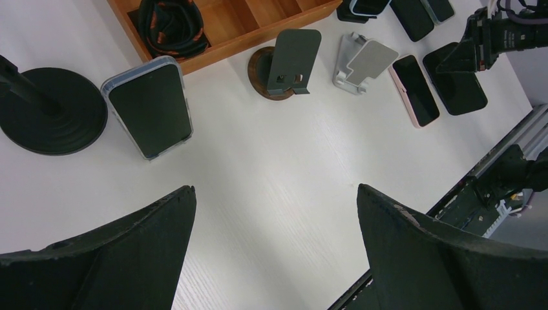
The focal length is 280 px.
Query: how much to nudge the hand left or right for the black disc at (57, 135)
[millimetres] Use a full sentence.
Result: The lateral offset of the black disc at (57, 135) from the gripper fingertips is 271 millimetres left.
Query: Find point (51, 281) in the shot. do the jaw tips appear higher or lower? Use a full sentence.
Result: The jaw tips are higher in the shot.
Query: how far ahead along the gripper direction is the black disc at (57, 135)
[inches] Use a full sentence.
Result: The gripper's remaining advance to be level with the black disc at (57, 135) is 6.3 inches.
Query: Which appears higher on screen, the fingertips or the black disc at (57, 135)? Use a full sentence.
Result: In the image, the black disc at (57, 135) appears higher than the fingertips.
